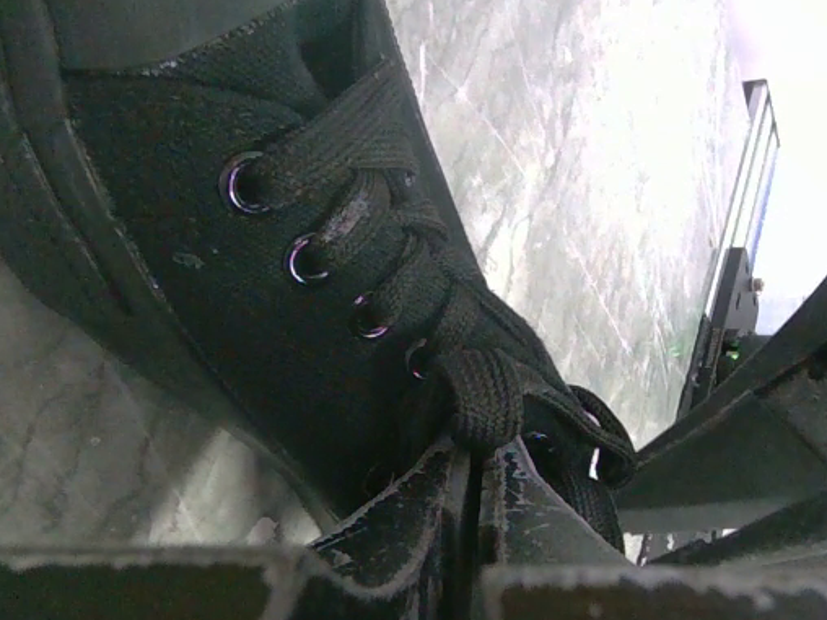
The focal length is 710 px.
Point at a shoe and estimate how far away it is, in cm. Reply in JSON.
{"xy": [166, 106], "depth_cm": 9.1}
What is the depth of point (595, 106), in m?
0.31
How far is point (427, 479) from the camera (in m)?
0.10
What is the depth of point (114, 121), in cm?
8.8
